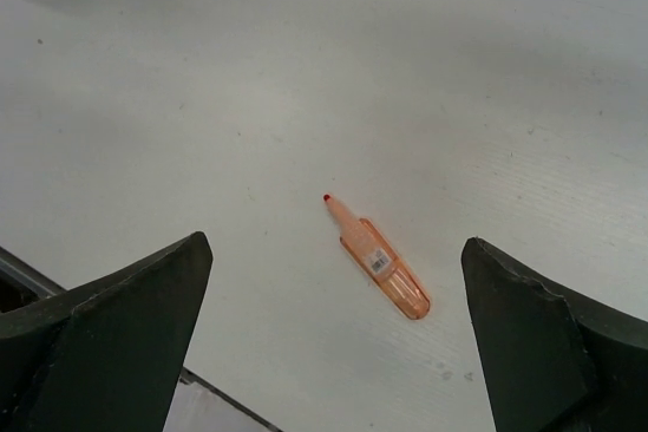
Taking its longest dimension, the orange marker located at (362, 240) measures about 11.7 cm.
The orange marker located at (362, 240) lies at roughly 34.5 cm from the camera.
The estimated width of the orange marker located at (362, 240) is 2.6 cm.
